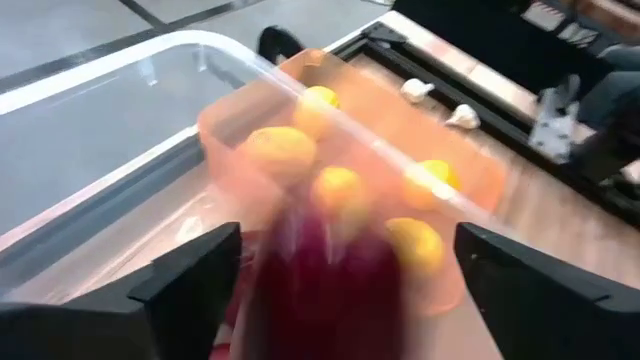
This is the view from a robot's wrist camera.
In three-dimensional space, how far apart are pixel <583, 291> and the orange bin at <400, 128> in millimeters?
326
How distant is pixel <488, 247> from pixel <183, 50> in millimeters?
196
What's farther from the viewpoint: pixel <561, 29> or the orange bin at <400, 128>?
pixel <561, 29>
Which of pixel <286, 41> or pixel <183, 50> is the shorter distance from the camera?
pixel <183, 50>
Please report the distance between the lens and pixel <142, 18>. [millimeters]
1761
